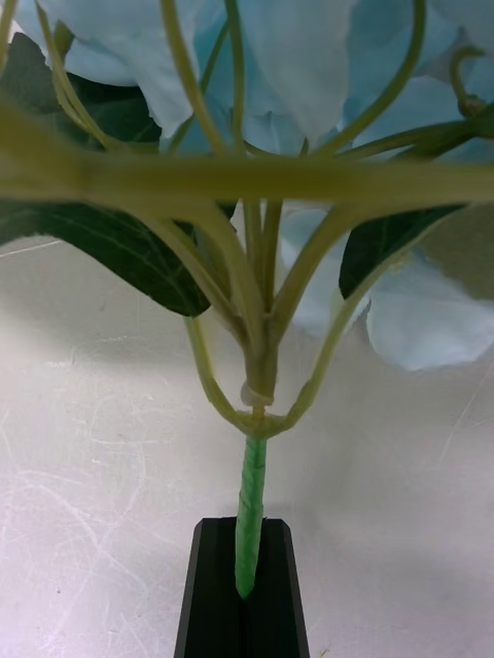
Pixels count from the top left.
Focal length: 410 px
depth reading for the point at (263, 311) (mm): 91
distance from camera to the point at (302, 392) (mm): 112
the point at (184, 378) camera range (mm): 114
